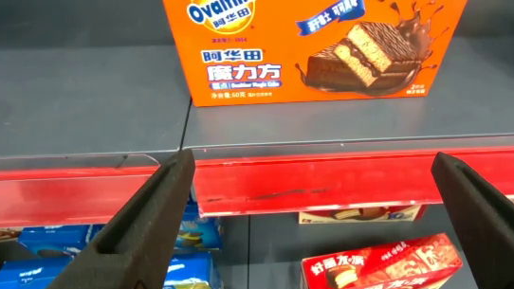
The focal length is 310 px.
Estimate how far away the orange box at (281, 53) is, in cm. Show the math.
True size ≈ 17.1 cm
Opposite edges: (179, 53), (444, 53)
Size in pixels = 444 - 179 = 265 px
Depth = focal length × true size / size in pixels = 310 × 17.1 / 265 = 20.0 cm
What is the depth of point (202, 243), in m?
0.534
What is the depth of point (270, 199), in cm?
20.9
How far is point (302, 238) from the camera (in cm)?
57.7
